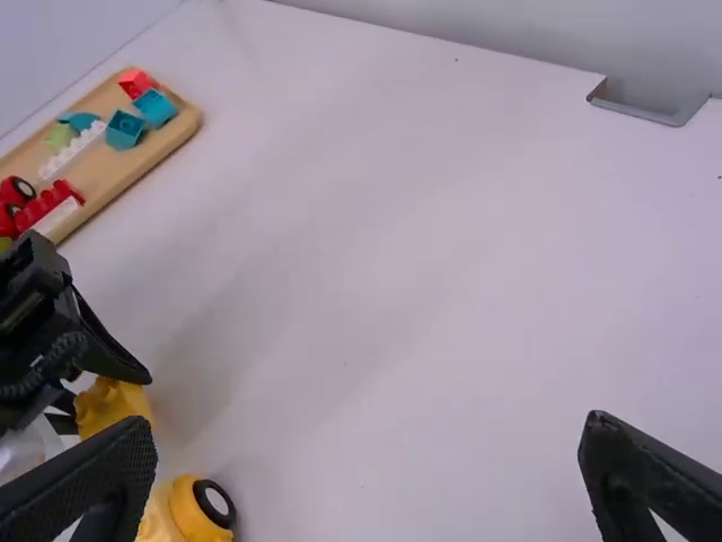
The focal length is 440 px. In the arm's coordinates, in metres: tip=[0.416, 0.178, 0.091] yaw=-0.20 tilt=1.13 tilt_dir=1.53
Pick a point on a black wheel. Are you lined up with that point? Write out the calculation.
Black wheel: pixel (213, 503)
Spot straight below the gripper: (462, 525)
Offset right in the image ≈ -0.119 m
Offset up in the image ≈ 0.014 m
Image right, in the arm's axes = (cos(yaw), sin(yaw)) = (cos(-0.20), sin(-0.20)) = (0.980, -0.199)
Image up, in the arm's axes = (-sin(yaw), cos(yaw)) = (0.199, 0.980)
Move = offset right × image right + offset up × image up = -0.119 × (0.980, -0.199) + 0.014 × (0.199, 0.980) = (-0.114, 0.037) m
Goal = tip + move = (0.416, 0.178) + (-0.114, 0.037) = (0.302, 0.215) m
Distance to move = √((-0.114)² + 0.037²) = 0.120 m
Lined up (within 0.02 m)? 0.120 ≥ 0.02, so no
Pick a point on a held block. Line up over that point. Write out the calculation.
Held block: pixel (113, 408)
Spot straight below the gripper: (462, 525)
Offset right in the image ≈ -0.183 m
Offset up in the image ≈ 0.063 m
Image right, in the arm's axes = (cos(yaw), sin(yaw)) = (cos(-0.20), sin(-0.20)) = (0.980, -0.199)
Image up, in the arm's axes = (-sin(yaw), cos(yaw)) = (0.199, 0.980)
Move = offset right × image right + offset up × image up = -0.183 × (0.980, -0.199) + 0.063 × (0.199, 0.980) = (-0.167, 0.098) m
Goal = tip + move = (0.416, 0.178) + (-0.167, 0.098) = (0.249, 0.276) m
Distance to move = √((-0.167)² + 0.098²) = 0.194 m
Already lined up (within 0.02 m)? 0.194 ≥ 0.02, so no
